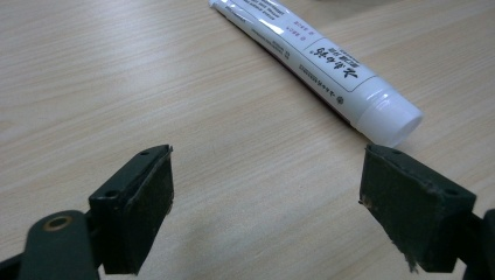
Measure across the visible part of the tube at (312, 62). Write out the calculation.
True size ≈ 3.0 cm
Edge pixels: (300, 77), (331, 41)
Size in pixels = √((331 − 300)² + (77 − 41)²) = 48 px
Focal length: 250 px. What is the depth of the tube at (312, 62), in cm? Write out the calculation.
Distance = focal length × true size ÷ size in pixels = 250 × 3.0 ÷ 48 = 15.6 cm
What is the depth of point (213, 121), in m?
0.16
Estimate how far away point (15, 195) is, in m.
0.13
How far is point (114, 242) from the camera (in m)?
0.06
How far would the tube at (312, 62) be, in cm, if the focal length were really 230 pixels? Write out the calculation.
Distance = focal length × true size ÷ size in pixels = 230 × 3.0 ÷ 48 = 14.4 cm
